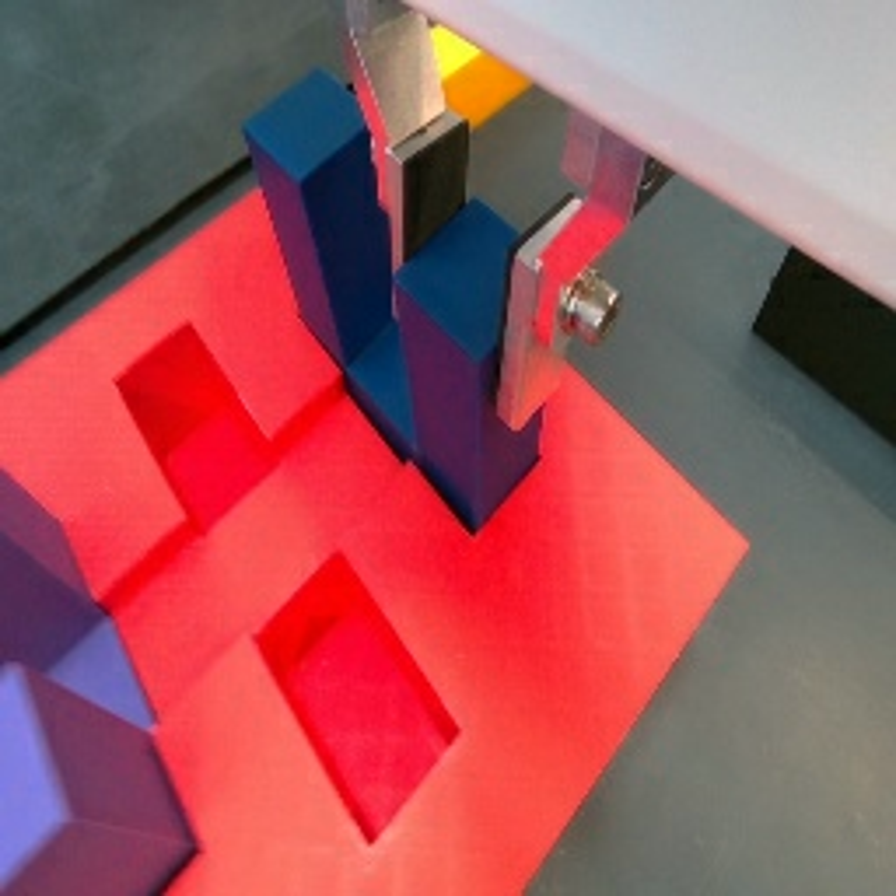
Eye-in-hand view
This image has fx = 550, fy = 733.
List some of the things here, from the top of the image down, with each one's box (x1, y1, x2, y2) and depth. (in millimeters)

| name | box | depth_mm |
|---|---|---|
| yellow block | [430, 24, 528, 126] | 339 |
| purple block | [245, 70, 392, 368] | 162 |
| red board with slots | [0, 192, 746, 896] | 206 |
| purple block | [396, 200, 542, 532] | 137 |
| purple block | [0, 665, 196, 896] | 112 |

